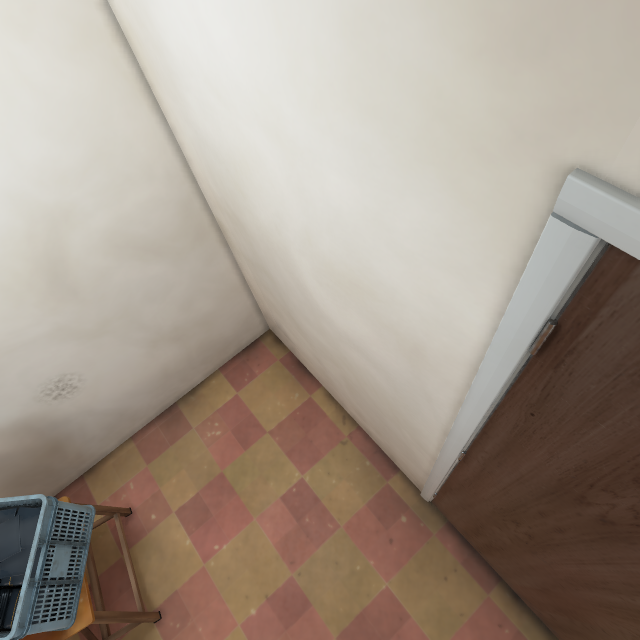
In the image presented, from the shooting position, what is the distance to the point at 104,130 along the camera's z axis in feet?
4.47

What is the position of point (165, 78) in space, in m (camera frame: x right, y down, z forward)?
(-0.435, -0.680, 1.190)

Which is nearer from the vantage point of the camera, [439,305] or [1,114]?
[439,305]

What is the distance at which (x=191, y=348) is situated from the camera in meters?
2.36

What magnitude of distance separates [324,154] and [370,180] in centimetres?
11.9

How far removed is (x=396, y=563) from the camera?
2.01 m

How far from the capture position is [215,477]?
2.33 metres

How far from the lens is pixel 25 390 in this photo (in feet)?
5.93

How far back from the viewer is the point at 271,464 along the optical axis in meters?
2.32

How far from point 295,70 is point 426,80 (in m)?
0.27

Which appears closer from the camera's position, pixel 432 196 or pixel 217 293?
pixel 432 196

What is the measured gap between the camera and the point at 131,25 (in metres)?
1.13

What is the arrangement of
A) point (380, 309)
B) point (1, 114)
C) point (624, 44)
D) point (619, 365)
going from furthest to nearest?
point (1, 114) → point (380, 309) → point (619, 365) → point (624, 44)

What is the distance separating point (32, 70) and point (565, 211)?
138.2 cm

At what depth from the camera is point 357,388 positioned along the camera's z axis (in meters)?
1.79

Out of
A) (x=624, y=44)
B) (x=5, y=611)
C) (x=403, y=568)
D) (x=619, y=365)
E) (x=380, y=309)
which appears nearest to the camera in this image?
(x=624, y=44)

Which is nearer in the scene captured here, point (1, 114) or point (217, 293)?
point (1, 114)

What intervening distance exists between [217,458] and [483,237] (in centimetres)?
217.8

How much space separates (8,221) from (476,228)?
4.754 ft

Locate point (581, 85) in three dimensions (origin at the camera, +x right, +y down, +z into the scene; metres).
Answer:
(0.214, -0.192, 0.346)

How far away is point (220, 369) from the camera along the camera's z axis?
2.66m

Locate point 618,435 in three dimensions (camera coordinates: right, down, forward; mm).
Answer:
(424, 164, 600)

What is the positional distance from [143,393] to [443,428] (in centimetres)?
174.9
